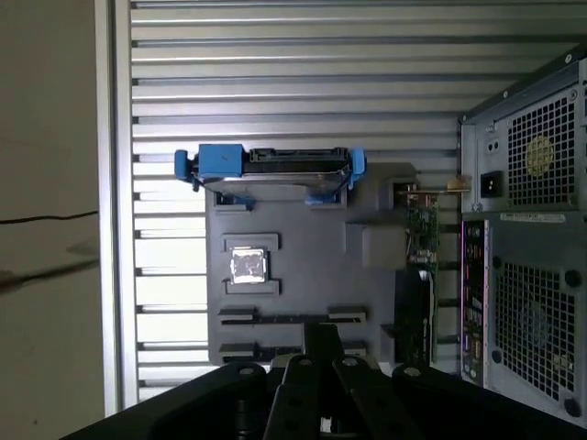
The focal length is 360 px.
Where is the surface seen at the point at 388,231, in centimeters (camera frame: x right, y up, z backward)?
(6.1, -0.5, -23.5)

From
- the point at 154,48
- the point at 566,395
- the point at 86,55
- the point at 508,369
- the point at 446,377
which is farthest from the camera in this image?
the point at 86,55

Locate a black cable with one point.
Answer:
(49,217)

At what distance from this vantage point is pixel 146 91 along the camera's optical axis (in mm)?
376

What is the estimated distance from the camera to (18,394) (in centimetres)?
121.5

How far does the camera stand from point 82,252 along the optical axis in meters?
1.188

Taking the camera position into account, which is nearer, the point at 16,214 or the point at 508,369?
the point at 508,369

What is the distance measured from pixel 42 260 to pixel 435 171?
4.217ft

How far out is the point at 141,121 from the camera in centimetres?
37.6

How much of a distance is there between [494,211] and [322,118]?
0.614 feet

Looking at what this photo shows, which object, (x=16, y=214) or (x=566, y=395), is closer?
(x=566, y=395)

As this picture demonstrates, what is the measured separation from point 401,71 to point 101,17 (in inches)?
12.49

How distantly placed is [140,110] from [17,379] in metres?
1.309

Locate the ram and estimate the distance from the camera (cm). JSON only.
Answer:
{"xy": [291, 317], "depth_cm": 37.0}

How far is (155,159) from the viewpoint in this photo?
0.377 meters

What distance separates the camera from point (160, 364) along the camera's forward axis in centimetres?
38.2

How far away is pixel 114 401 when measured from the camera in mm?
381

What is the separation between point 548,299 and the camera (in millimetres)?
249

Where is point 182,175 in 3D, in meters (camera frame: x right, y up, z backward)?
(-0.066, 0.028, -0.213)
